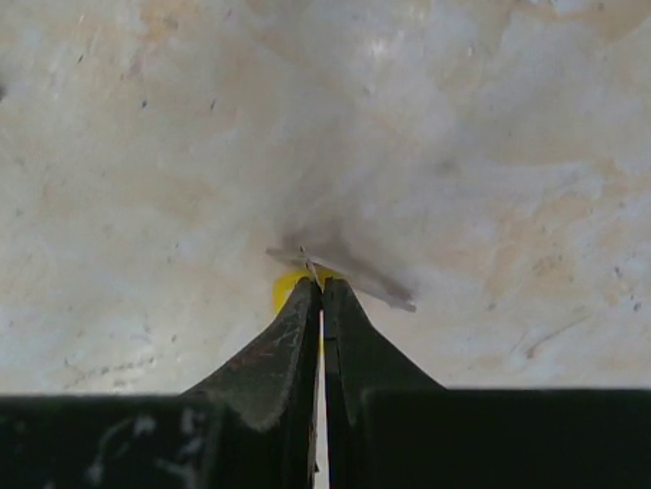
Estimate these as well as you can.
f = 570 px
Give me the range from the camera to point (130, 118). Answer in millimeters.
141 millimetres
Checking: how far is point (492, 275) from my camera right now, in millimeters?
182 millimetres
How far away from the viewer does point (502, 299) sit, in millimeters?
188 millimetres
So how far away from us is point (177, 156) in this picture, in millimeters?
148 millimetres
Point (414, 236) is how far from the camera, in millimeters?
170 millimetres
